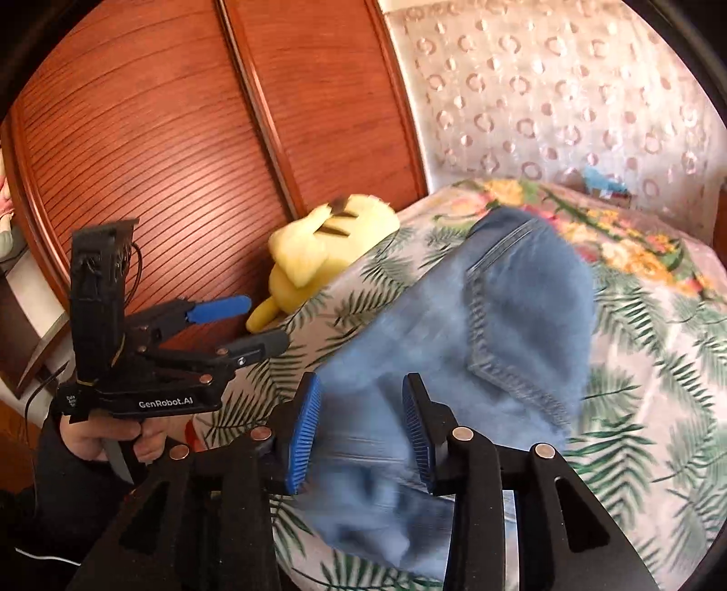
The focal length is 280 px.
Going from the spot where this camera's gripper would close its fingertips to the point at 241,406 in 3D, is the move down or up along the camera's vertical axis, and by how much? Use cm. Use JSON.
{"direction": "down", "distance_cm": 7.6}

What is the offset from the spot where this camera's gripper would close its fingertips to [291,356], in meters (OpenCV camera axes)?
(-0.090, 0.019, 0.235)

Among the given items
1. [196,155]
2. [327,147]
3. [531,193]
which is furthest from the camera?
[531,193]

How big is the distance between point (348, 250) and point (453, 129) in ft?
5.471

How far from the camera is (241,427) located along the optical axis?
0.953 ft

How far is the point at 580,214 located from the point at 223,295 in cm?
136.4

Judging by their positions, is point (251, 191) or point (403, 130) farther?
point (403, 130)

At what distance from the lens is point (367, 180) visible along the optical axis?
102.4 centimetres

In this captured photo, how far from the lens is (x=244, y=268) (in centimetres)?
76.4

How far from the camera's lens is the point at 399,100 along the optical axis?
99.9 cm

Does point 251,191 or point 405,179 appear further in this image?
point 405,179

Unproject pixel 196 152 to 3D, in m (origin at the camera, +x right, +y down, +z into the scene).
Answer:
(-0.410, -0.404, 0.555)

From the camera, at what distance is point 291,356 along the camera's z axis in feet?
1.194

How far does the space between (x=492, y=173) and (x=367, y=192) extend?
126.0cm

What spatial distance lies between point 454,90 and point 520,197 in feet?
3.615

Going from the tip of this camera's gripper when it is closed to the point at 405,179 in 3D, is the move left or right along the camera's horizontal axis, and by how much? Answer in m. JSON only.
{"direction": "right", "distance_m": 0.201}

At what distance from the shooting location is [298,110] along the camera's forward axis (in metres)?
0.715

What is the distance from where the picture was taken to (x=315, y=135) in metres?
0.796

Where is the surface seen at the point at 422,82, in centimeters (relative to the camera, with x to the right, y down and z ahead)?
(44.9, -165.9, 154.1)

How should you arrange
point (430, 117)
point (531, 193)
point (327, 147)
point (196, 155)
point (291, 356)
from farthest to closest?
point (430, 117) > point (531, 193) > point (327, 147) > point (196, 155) > point (291, 356)

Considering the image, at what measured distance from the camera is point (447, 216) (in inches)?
38.53

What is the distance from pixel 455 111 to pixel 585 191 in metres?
1.034

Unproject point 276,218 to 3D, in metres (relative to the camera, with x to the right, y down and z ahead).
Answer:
(-0.247, -0.278, 0.796)

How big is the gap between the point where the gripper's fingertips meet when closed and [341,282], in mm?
345

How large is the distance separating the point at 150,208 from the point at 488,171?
2.021 metres

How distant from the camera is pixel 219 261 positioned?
70.3 cm
